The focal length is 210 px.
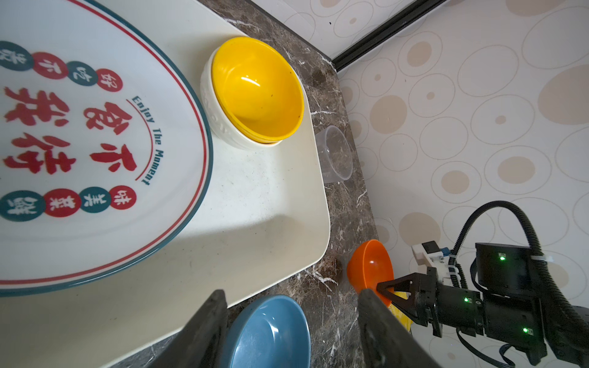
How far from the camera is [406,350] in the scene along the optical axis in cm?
6.1

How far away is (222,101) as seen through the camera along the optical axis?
20.0 cm

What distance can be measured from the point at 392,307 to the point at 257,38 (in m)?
0.624

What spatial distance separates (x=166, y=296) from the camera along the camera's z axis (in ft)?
0.612

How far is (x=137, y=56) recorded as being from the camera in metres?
0.188

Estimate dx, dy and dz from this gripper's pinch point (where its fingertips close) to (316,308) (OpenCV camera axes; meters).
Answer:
(0.040, 0.142, 0.250)

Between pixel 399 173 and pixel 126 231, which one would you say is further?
pixel 399 173

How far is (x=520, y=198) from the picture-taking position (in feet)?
1.539

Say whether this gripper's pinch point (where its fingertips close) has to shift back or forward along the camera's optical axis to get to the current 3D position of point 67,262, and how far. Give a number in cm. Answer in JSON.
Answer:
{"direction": "forward", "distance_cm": 3.5}

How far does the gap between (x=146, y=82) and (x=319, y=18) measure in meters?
0.482

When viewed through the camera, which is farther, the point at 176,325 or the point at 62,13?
the point at 62,13

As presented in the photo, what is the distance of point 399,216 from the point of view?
24.87 inches

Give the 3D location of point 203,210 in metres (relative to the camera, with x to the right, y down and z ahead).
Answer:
(-0.100, 0.028, 0.233)

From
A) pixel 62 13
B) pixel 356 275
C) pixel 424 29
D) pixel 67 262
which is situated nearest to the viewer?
pixel 67 262

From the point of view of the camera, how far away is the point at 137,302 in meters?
0.172

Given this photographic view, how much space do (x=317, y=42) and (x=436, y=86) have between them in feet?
1.114

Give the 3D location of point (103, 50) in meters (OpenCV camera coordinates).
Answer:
(-0.159, -0.105, 0.174)

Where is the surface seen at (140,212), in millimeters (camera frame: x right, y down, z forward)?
(-126, 23, 171)

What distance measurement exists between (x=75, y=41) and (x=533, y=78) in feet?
2.442

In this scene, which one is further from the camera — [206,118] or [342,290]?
[342,290]

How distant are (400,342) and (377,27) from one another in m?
0.734

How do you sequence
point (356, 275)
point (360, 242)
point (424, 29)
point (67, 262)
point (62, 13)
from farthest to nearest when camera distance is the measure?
point (424, 29) → point (360, 242) → point (356, 275) → point (62, 13) → point (67, 262)

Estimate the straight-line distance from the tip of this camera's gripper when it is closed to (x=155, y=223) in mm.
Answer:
138

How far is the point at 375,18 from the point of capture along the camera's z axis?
1.838ft

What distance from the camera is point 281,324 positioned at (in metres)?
0.260

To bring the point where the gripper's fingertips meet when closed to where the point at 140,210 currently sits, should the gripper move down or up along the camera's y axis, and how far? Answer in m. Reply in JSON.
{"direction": "up", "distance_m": 0.030}

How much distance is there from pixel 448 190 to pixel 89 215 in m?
0.692
